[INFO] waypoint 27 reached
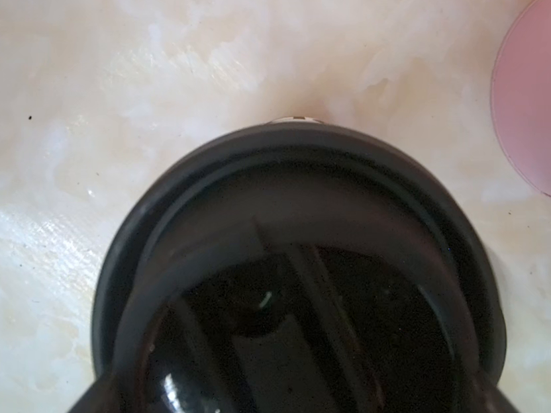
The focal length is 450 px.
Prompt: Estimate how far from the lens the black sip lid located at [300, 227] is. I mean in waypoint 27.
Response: 76 millimeters

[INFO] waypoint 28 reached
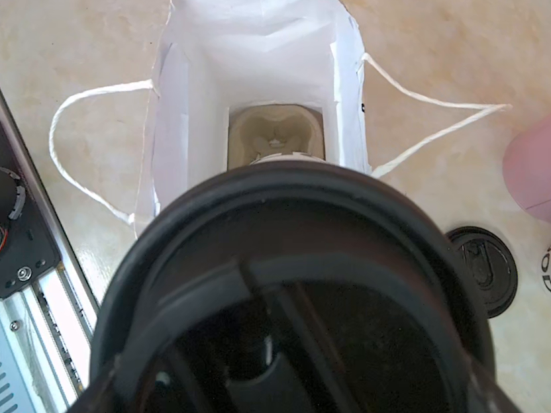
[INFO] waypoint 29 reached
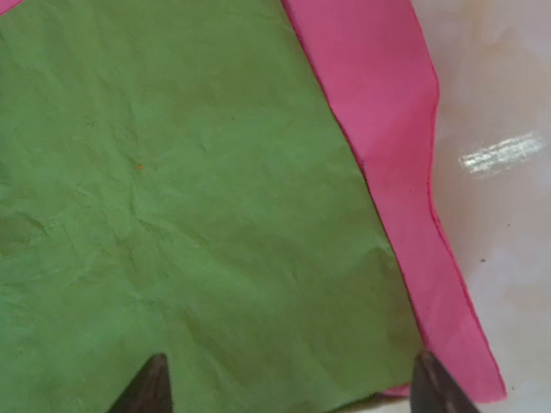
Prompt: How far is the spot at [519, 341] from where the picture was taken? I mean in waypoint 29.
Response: 191 millimeters

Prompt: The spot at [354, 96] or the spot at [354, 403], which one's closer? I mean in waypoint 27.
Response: the spot at [354, 403]

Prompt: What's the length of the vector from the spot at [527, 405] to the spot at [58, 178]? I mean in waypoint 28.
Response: 561 millimeters

